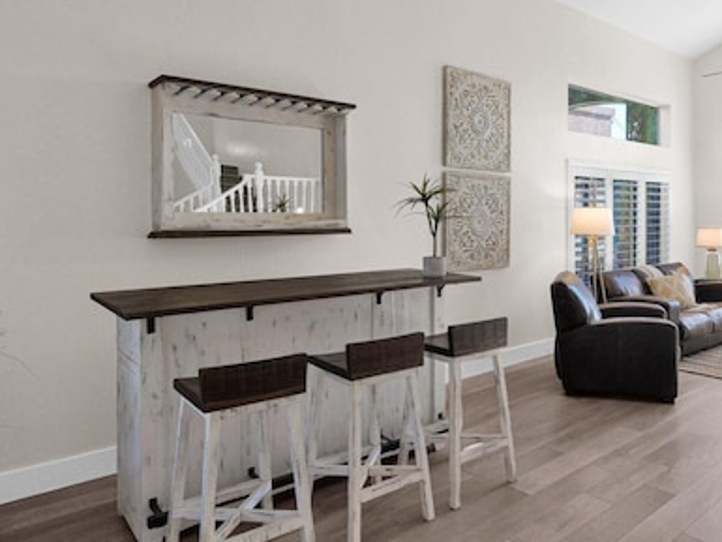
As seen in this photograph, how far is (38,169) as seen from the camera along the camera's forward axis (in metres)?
3.02

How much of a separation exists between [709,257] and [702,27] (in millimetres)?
2797

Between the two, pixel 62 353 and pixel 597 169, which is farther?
pixel 597 169

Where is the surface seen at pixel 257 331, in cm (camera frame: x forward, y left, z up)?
(287, 48, -28)

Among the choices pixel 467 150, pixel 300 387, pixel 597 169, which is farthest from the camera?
pixel 597 169

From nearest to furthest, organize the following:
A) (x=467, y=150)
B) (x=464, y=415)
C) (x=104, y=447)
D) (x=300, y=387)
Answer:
(x=300, y=387) → (x=104, y=447) → (x=464, y=415) → (x=467, y=150)

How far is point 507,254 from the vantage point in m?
5.10

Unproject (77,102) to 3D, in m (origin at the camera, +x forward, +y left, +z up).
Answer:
(3.09, 1.45, 0.88)

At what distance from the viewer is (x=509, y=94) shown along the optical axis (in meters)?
5.04

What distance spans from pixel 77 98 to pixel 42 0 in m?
0.49

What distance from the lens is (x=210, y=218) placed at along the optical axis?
11.3 feet

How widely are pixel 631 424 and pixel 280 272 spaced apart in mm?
2489

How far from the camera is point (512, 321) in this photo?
5291 mm

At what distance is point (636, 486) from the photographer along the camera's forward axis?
9.46 feet

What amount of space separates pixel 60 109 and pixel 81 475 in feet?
6.21

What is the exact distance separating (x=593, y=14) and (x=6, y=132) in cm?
544

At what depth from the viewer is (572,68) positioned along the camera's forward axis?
18.5 feet

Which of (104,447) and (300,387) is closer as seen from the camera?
(300,387)

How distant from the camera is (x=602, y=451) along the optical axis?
3325 millimetres

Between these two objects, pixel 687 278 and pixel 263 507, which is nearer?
pixel 263 507

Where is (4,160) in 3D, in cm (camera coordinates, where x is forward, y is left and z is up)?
(295, 171, 55)

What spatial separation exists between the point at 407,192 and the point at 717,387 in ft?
9.54

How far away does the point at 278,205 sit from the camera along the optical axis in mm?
3714
